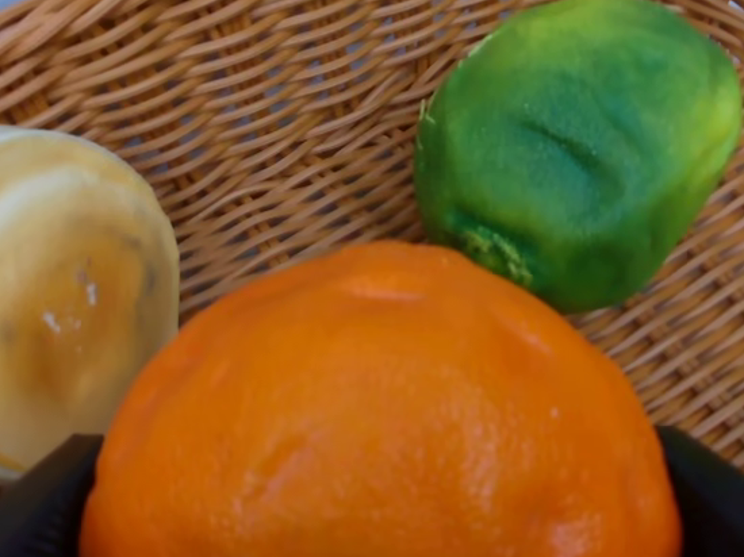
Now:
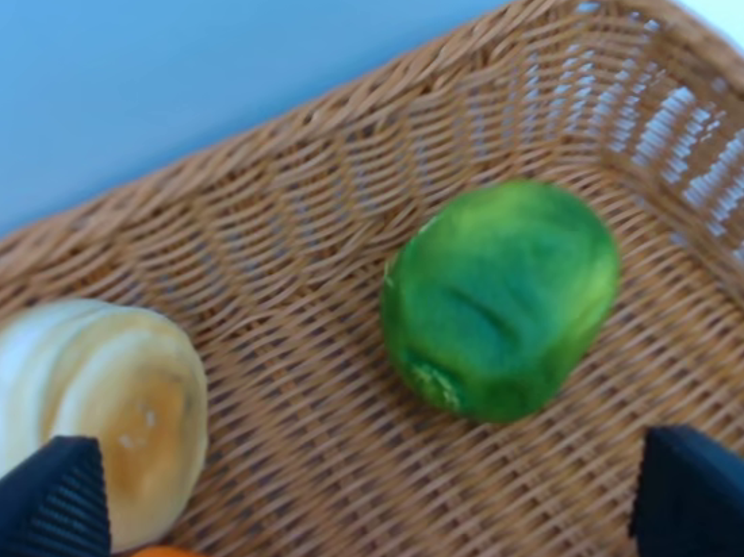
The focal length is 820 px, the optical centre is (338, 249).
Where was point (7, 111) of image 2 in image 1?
out of view
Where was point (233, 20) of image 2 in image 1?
out of view
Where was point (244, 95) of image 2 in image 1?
out of view
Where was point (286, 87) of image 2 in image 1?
out of view
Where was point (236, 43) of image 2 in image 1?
out of view
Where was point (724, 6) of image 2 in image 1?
out of view
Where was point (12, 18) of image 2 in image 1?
out of view
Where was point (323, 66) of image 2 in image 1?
out of view
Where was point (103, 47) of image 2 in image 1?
out of view
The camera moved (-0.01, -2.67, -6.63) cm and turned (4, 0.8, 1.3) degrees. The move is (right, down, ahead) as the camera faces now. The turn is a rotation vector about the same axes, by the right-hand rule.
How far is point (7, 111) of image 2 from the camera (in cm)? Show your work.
Match in image 1: out of view, so can't triangulate
Depth ≈ 24.8 cm
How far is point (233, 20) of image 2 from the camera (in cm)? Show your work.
Match in image 1: out of view, so can't triangulate
Depth ≈ 26.8 cm
